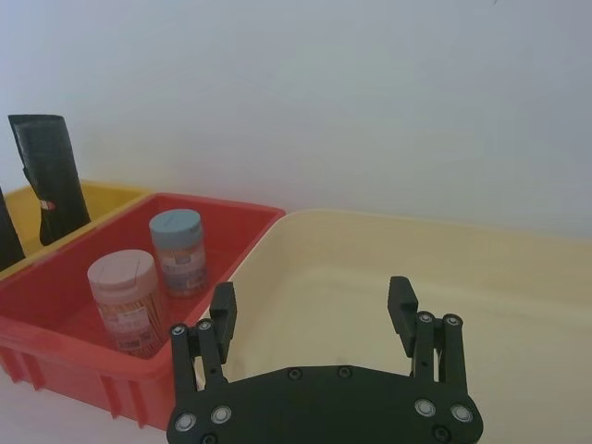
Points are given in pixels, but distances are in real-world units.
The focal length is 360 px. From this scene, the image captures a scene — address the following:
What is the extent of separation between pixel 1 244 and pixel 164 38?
272mm

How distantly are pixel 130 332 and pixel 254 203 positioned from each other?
0.191 meters

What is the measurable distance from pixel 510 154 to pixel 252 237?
0.914ft

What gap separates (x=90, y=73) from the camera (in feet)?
1.510

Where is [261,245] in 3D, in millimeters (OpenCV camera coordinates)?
(-33, 22, 335)

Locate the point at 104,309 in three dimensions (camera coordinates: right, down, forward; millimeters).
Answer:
(-150, 68, 280)

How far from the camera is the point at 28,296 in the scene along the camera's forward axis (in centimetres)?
30.4

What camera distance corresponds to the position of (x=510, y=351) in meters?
0.312

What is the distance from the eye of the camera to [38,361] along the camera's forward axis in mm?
258

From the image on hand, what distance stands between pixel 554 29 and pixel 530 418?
299 millimetres

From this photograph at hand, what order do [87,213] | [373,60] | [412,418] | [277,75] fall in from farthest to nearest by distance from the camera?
[87,213], [277,75], [373,60], [412,418]

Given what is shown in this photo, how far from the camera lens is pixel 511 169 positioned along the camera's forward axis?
350 millimetres

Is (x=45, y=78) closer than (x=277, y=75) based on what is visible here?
No

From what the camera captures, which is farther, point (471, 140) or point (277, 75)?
point (277, 75)

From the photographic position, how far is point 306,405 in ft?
0.344

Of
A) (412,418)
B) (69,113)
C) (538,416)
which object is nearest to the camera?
(412,418)

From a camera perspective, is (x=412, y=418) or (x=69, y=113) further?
(x=69, y=113)

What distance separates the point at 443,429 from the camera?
98 millimetres

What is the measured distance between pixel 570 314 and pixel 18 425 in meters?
0.475

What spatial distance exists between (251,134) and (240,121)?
0.019m

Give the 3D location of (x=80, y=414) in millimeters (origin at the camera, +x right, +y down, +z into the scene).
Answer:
(-159, 141, 263)

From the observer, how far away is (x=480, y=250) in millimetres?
362

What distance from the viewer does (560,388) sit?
0.922ft
